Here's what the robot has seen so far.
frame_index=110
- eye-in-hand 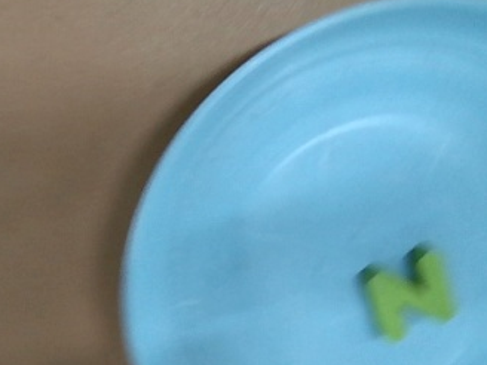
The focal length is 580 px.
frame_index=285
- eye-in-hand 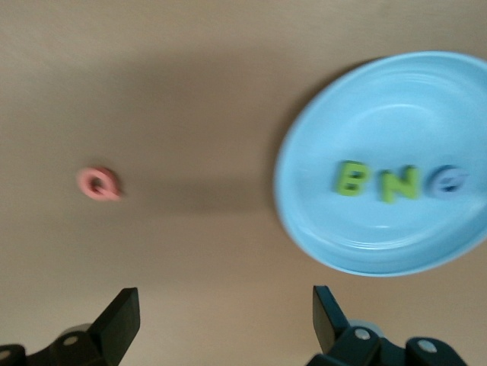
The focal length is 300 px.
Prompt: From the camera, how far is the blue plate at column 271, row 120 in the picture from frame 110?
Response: I'd say 8.3 inches.

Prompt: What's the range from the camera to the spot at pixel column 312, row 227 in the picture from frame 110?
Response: Looks like 8.8 inches.

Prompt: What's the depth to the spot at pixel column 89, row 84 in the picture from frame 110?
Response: It's roughly 7.9 inches from the lens.

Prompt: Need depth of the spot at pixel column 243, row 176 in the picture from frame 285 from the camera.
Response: Roughly 10.8 inches.

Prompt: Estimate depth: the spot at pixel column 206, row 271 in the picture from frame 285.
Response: Roughly 12.8 inches from the viewpoint.

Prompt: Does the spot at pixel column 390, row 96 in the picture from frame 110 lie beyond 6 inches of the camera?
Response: yes

